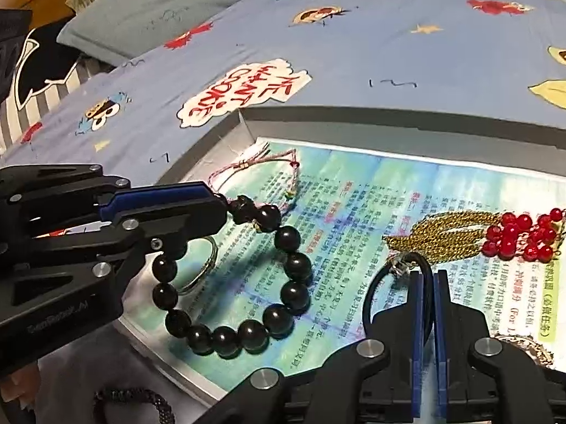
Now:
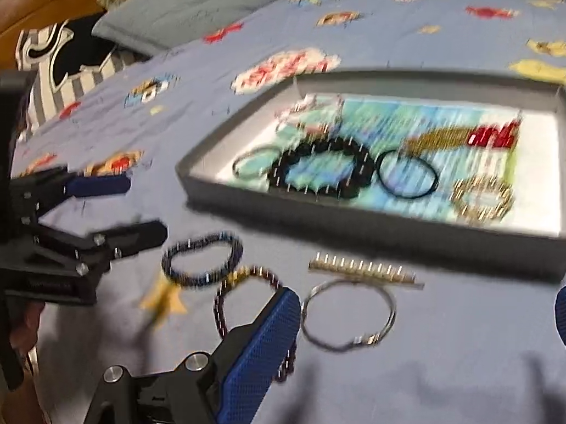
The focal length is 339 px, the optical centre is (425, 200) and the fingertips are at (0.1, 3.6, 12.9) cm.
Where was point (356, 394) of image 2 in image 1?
out of view
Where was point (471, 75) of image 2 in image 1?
[488, 121]
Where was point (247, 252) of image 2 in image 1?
out of view
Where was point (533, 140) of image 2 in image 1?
out of view
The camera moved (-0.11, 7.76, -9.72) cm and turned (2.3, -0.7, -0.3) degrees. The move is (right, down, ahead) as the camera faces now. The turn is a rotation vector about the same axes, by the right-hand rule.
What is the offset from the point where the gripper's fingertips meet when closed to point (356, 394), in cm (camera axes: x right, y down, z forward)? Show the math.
Same point in image 1: out of view, so can't triangulate
Estimated depth ≈ 12.7 cm
Right of the camera ≈ -3.0 cm
Down from the camera ≈ 8.4 cm
Offset = (right, down, depth) - fingertips = (-3.0, 8.4, 12.7) - (0.1, 3.6, 12.9) = (-3.1, 4.8, -0.2) cm
Would closing now pinch that exact spot? no
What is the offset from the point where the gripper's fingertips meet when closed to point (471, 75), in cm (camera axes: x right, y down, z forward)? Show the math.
Same point in image 1: (488, 121)
Lens distortion: too large to triangulate
Estimated depth ≈ 30.0 cm
Right of the camera ≈ 4.4 cm
Down from the camera ≈ -11.7 cm
Offset = (right, down, depth) - fingertips = (4.4, -11.7, 30.0) - (0.1, 3.6, 12.9) = (4.3, -15.3, 17.1) cm
Would closing now pinch that exact spot? no
